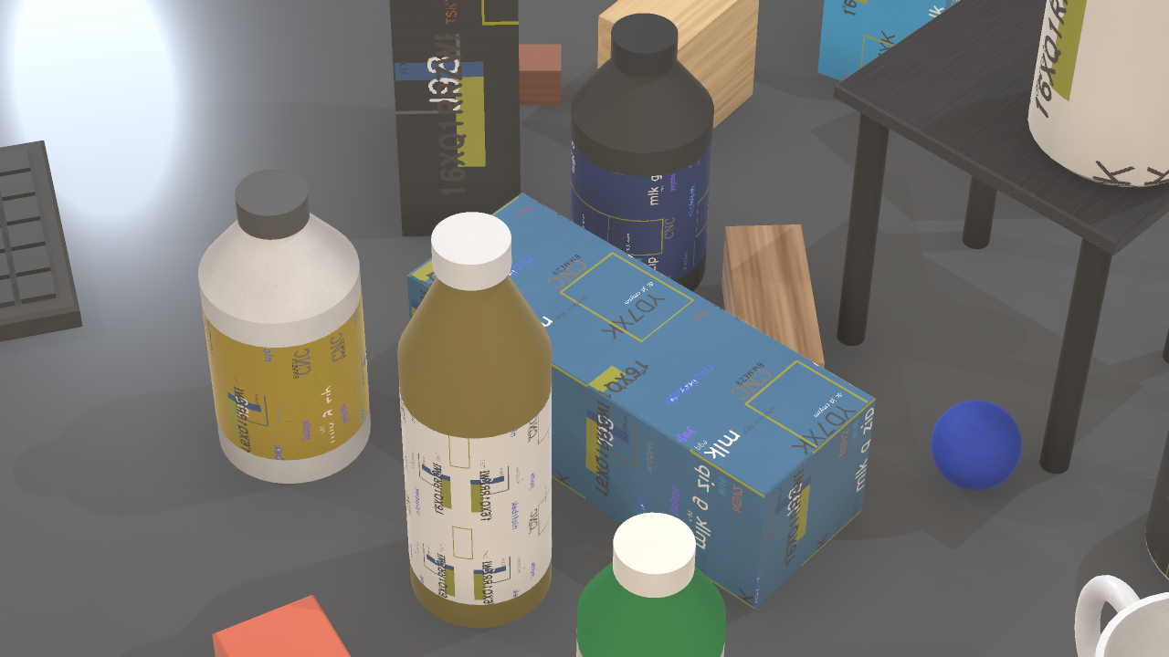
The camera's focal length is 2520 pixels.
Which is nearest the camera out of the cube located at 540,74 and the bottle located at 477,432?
bottle
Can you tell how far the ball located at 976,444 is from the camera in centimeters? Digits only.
108.4
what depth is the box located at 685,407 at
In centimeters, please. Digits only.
104.6
